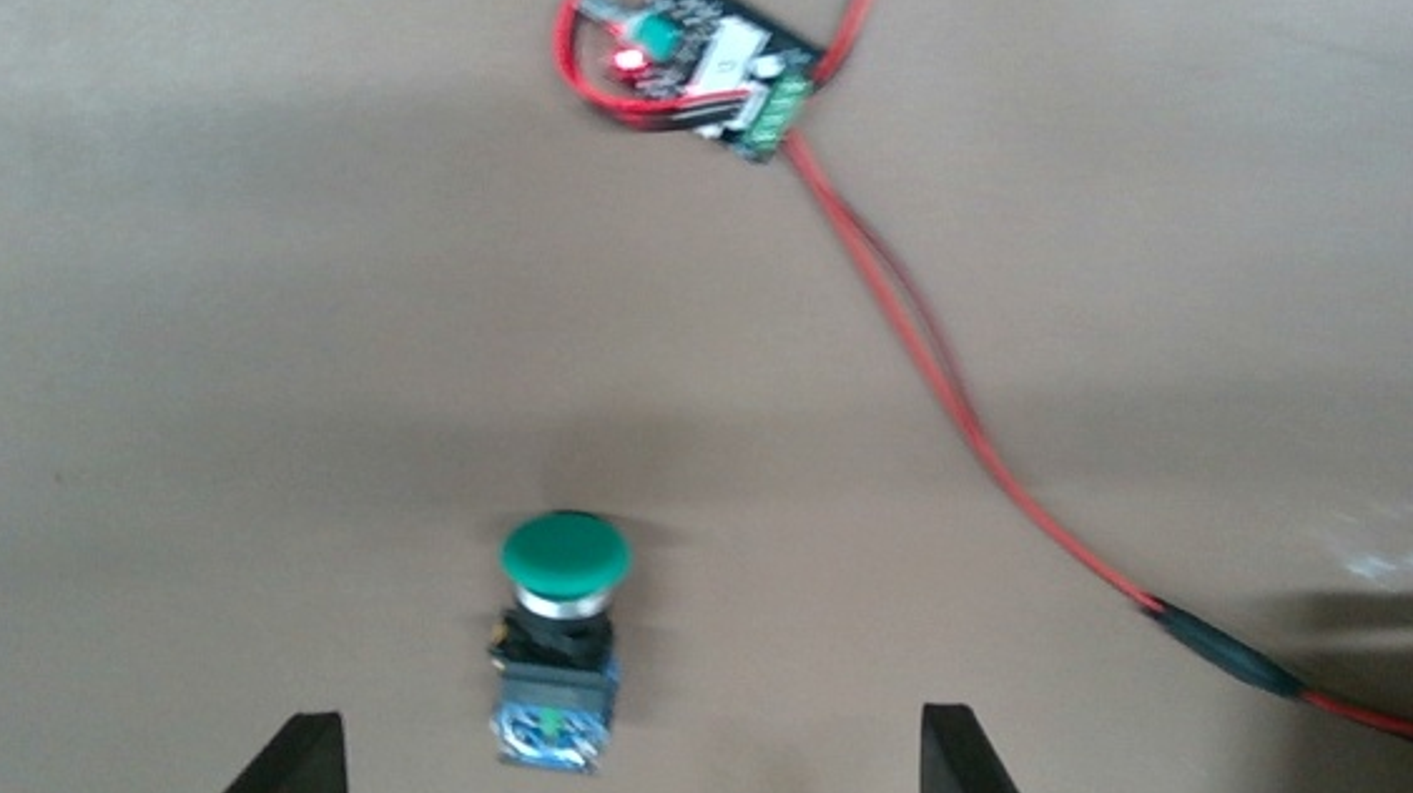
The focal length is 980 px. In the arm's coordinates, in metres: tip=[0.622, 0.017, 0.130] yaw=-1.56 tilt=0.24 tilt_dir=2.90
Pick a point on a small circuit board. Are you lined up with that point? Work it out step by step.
Small circuit board: at (734, 48)
Spot straight below the gripper: (693, 419)
Error right in the picture ≈ 0.014 m
Error up in the picture ≈ 0.108 m
Picture right, in the arm's axes = (cos(yaw), sin(yaw)) = (cos(-1.56), sin(-1.56)) = (0.011, -1.000)
Picture up, in the arm's axes = (-sin(yaw), cos(yaw)) = (1.000, 0.011)
Move = error right × picture right + error up × picture up = 0.014 × (0.011, -1.000) + 0.108 × (1.000, 0.011) = (0.108, -0.013) m
Target = tip + move = (0.622, 0.017) + (0.108, -0.013) = (0.730, 0.004) m
Length of the move = √(0.108² + (-0.013)²) = 0.109 m
Lined up (within 0.02 m)? 0.109 ≥ 0.02, so no
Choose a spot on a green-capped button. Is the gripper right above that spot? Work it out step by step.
Green-capped button: at (568, 553)
Spot straight below the gripper: (693, 419)
Error right in the picture ≈ -0.036 m
Error up in the picture ≈ -0.035 m
Picture right, in the arm's axes = (cos(yaw), sin(yaw)) = (cos(-1.56), sin(-1.56)) = (0.011, -1.000)
Picture up, in the arm's axes = (-sin(yaw), cos(yaw)) = (1.000, 0.011)
Move = error right × picture right + error up × picture up = -0.036 × (0.011, -1.000) + (-0.035) × (1.000, 0.011) = (-0.035, 0.036) m
Target = tip + move = (0.622, 0.017) + (-0.035, 0.036) = (0.587, 0.053) m
Length of the move = √((-0.035)² + 0.036²) = 0.050 m
Lined up (within 0.02 m)? 0.050 ≥ 0.02, so no
